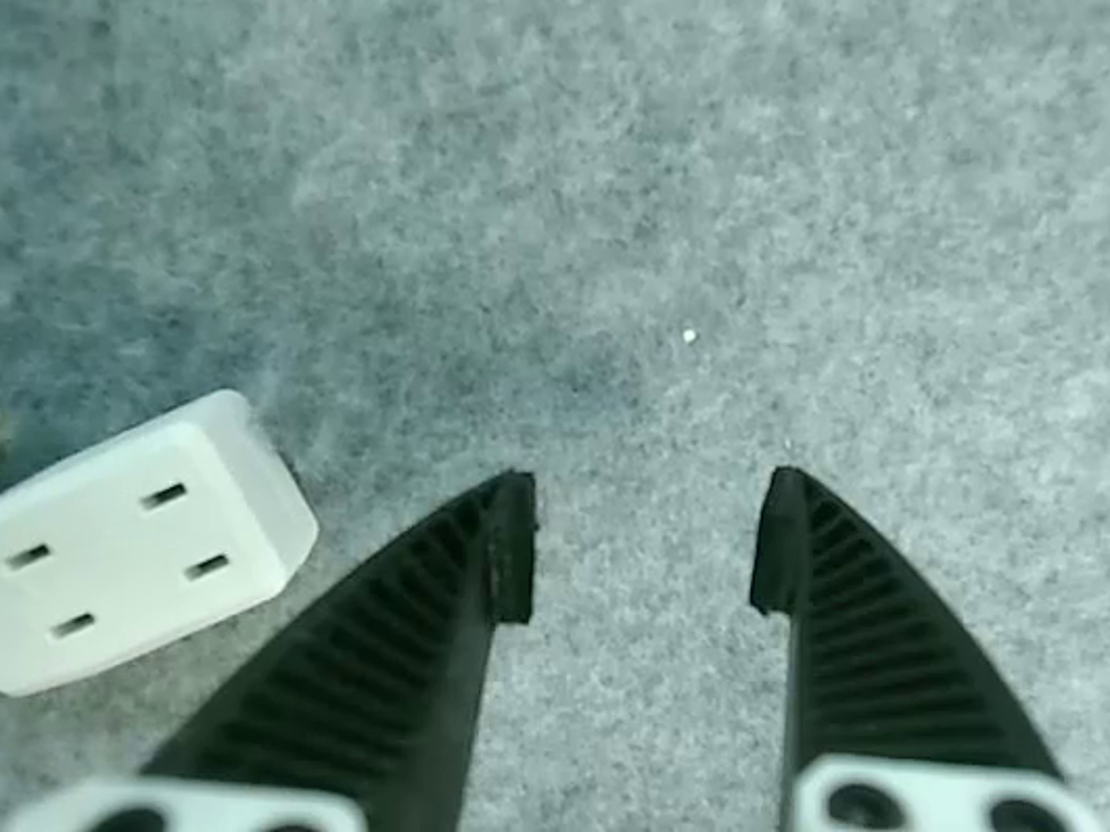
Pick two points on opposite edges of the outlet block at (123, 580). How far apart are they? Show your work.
True span ≈ 2.9 cm
Endpoints: (68, 459), (154, 649)
Span in the image = √((154 − 68)² + (649 − 459)²) = 209 px
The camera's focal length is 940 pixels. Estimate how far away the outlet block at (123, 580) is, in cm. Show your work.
Distance from the camera = focal length × true span ÷ span in the image = 940 × 2.9 ÷ 209 = 13.0 cm
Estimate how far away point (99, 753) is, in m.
0.16
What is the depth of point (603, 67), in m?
0.14
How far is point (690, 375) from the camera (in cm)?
14.8
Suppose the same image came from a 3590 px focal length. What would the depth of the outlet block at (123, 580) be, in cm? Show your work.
Distance from the camera = focal length × true span ÷ span in the image = 3590 × 2.9 ÷ 209 = 49.8 cm
